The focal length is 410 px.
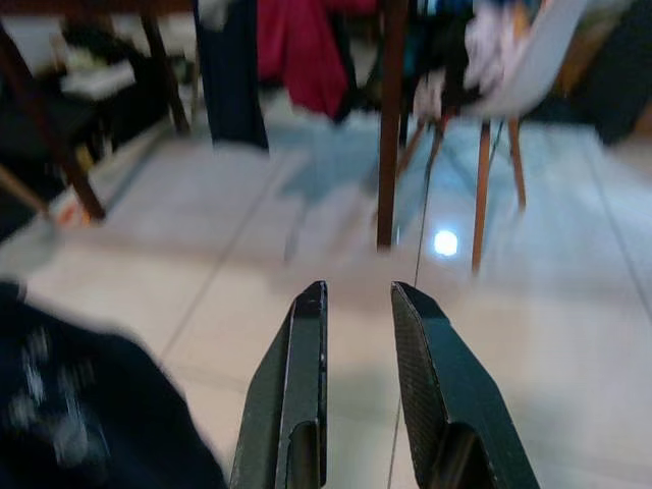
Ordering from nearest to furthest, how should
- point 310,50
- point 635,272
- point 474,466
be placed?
point 474,466 < point 310,50 < point 635,272

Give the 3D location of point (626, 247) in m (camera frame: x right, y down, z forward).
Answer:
(0.841, 0.021, 1.154)

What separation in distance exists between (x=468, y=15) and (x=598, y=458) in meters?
0.892

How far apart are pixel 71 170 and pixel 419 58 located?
1.053 metres

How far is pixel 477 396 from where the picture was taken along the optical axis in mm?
70

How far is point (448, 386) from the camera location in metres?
0.072

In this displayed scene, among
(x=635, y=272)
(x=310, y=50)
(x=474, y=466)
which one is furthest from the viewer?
(x=635, y=272)

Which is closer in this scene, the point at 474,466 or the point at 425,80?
the point at 474,466

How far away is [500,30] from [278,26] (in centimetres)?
42.9

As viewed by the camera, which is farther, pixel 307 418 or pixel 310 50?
pixel 310 50

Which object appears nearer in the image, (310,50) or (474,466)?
(474,466)

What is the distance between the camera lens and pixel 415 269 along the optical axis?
1.144m

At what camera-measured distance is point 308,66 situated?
31.03 inches

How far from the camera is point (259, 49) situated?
2.632 feet

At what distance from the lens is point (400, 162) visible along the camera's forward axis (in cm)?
116.4

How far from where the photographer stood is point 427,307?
3.70 inches

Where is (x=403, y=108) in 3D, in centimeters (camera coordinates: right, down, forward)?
(17.7, -29.9, 93.8)

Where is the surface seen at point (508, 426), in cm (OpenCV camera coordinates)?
(2.9, 3.0, 6.6)

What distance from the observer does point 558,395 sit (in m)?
0.859

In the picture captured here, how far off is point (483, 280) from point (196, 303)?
2.537 ft

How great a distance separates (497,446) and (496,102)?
91.0cm

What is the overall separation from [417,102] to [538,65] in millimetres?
247

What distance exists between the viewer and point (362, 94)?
97.7cm
